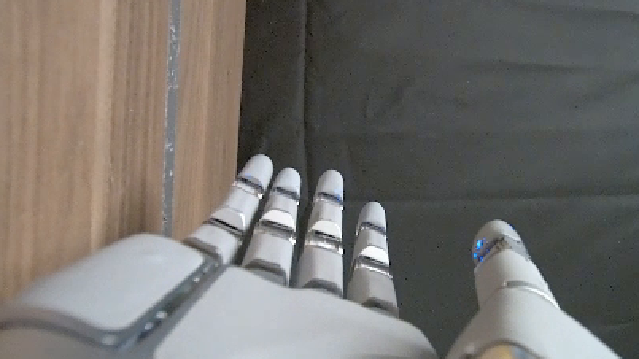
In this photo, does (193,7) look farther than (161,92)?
Yes

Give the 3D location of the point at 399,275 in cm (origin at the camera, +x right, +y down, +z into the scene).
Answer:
(13.1, 14.4, 54.7)

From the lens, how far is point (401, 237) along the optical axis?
0.544 meters

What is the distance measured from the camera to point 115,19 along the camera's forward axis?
0.175m

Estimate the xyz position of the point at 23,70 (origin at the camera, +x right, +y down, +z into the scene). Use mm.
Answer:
(-90, -30, 123)

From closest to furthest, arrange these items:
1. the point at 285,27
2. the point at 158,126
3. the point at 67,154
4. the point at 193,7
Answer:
the point at 67,154, the point at 158,126, the point at 193,7, the point at 285,27

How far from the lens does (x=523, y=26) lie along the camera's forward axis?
1.778 feet

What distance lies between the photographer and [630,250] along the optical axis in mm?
583

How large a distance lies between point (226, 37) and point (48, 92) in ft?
0.957

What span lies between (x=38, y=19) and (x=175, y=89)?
0.129 meters

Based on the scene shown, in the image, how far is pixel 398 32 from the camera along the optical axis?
53.1cm

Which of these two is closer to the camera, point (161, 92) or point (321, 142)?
point (161, 92)

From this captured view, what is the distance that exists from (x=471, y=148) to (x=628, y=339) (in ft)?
1.585

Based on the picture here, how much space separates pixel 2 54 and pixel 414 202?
495mm

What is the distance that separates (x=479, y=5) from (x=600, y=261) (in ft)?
1.532

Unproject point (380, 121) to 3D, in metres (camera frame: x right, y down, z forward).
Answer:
(0.095, -0.079, 0.532)

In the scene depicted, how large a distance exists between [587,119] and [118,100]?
66.9 cm

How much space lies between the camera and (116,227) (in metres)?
0.185

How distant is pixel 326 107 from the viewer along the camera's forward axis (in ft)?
1.729

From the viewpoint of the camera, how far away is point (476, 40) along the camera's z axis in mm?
538

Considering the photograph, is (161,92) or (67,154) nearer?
(67,154)

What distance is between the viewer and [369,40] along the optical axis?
20.84 inches

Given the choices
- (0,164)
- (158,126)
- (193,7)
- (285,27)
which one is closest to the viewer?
(0,164)
